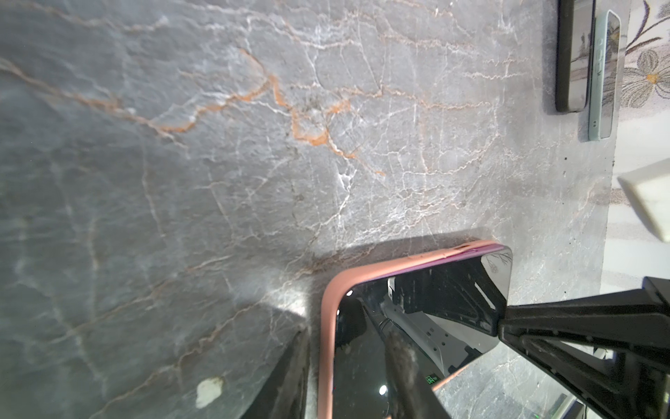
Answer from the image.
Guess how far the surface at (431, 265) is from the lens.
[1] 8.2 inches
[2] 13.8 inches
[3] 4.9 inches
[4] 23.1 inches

3

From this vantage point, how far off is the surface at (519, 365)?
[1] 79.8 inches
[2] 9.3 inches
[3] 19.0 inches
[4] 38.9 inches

2

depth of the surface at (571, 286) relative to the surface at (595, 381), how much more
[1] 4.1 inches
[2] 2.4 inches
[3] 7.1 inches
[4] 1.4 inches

3

